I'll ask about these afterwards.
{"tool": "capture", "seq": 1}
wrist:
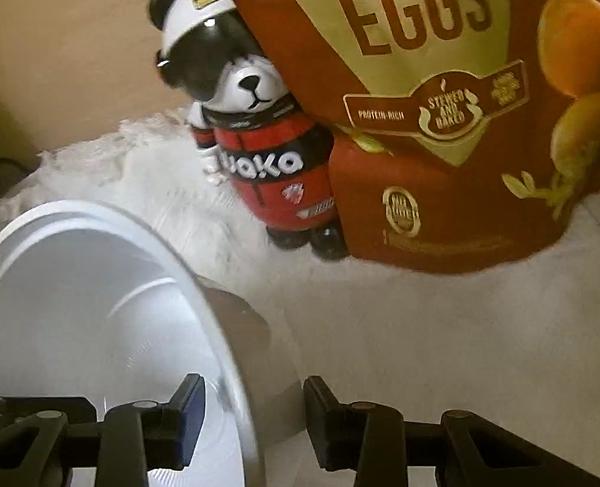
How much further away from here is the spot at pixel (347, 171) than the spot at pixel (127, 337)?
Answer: 13.4 cm
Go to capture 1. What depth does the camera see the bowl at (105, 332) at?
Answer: 15.2 cm
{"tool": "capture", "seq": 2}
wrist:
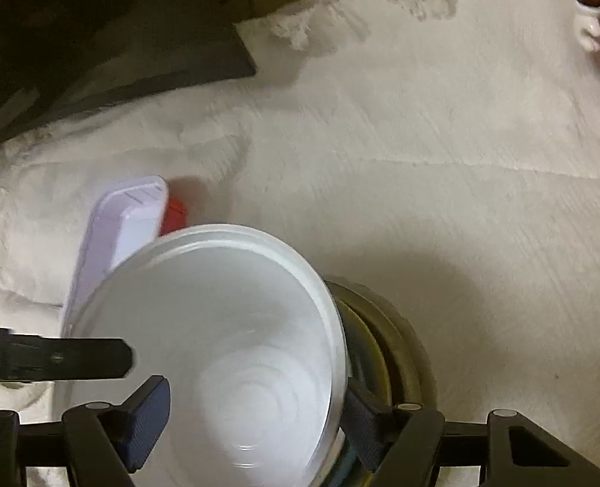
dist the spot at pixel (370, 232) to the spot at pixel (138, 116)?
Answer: 27.6 cm
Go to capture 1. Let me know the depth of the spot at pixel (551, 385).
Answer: 25.7 cm
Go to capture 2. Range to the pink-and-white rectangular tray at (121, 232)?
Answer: 41.3 cm
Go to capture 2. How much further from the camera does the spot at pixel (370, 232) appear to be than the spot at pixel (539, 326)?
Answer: 8.8 cm
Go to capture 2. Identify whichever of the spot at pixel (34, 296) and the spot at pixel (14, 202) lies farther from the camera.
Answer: the spot at pixel (14, 202)
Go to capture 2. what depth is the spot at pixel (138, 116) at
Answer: 43.2 cm
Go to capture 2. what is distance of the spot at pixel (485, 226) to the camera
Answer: 29.9 cm
